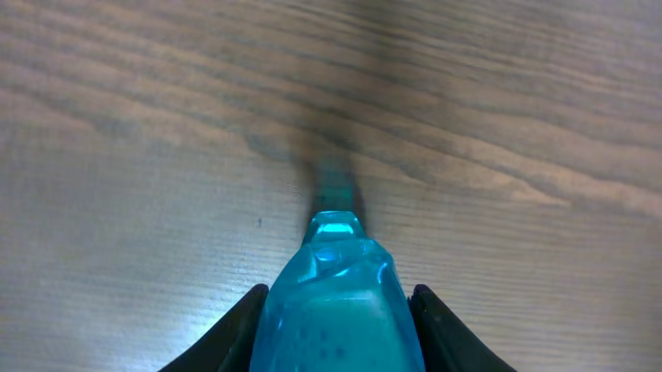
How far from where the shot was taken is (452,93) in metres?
0.205

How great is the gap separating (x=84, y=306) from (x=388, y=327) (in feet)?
0.600

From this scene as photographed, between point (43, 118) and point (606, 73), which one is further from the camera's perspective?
point (606, 73)

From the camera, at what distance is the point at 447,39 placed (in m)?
0.204

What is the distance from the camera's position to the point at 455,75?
0.205m

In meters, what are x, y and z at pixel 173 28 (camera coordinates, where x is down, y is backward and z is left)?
(-0.087, -0.183, 0.088)

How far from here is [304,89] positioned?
193 mm

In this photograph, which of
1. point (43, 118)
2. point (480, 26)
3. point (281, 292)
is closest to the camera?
point (281, 292)

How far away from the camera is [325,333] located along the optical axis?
0.070m

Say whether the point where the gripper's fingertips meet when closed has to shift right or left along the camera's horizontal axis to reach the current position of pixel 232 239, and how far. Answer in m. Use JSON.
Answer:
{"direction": "left", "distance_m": 0.056}

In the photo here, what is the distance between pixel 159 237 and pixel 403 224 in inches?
5.45

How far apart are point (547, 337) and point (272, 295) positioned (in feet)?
0.708

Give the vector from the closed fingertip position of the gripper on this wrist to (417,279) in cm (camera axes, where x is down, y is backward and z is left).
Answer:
(2.2, -10.7, -5.1)

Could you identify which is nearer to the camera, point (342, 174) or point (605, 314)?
point (342, 174)

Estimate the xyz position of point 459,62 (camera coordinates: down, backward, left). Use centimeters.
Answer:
(-7.6, -20.5, -7.7)

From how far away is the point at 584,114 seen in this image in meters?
0.217

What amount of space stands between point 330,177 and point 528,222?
0.425ft

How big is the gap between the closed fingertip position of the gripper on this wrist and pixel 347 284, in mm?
22

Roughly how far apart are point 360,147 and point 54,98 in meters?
0.166

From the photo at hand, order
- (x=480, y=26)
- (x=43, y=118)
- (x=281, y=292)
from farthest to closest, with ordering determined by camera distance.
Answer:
(x=480, y=26), (x=43, y=118), (x=281, y=292)

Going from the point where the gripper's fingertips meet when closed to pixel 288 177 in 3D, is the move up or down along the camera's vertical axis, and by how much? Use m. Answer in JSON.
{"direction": "up", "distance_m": 0.039}

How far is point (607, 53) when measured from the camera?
219 millimetres

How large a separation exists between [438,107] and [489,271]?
10.6 cm

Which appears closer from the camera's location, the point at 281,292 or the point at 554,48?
the point at 281,292

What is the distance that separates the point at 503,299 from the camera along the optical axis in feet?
0.689

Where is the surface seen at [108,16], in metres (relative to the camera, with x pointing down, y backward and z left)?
(-0.092, -0.179, 0.121)

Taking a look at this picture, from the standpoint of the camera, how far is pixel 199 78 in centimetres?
18.5
